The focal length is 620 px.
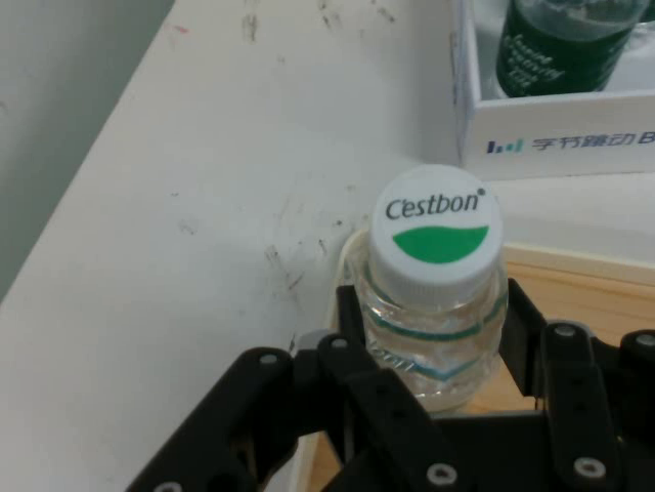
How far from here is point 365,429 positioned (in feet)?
0.365

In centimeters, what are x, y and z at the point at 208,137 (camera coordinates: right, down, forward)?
(-7.6, -6.9, 39.5)

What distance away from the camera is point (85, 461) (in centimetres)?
32.8

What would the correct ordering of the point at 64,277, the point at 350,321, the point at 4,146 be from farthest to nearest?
the point at 4,146 > the point at 64,277 > the point at 350,321

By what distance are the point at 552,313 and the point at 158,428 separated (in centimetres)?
21.2

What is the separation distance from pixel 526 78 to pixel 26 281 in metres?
0.308

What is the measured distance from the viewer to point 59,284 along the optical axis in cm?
37.2

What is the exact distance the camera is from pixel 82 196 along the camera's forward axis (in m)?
0.393

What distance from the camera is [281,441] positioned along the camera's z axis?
14.1 cm

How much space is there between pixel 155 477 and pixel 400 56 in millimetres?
345

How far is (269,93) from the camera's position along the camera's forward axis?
40.3cm

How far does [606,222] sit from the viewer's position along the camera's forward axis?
13.18 inches

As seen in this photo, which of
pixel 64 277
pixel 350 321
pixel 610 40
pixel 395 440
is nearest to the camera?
pixel 395 440

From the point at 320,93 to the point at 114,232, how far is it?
15.6 cm

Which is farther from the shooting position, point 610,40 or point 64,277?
point 64,277

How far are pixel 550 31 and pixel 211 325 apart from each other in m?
0.228

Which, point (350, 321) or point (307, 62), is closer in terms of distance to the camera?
point (350, 321)

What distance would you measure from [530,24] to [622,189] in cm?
11.1

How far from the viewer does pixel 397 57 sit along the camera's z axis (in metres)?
0.400

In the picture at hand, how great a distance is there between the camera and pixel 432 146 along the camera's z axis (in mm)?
369

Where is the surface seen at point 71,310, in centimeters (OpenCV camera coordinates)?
(-15.0, 3.8, 36.4)

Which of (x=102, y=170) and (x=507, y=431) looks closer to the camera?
(x=507, y=431)

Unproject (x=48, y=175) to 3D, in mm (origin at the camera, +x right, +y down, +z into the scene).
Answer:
(-219, -54, 489)
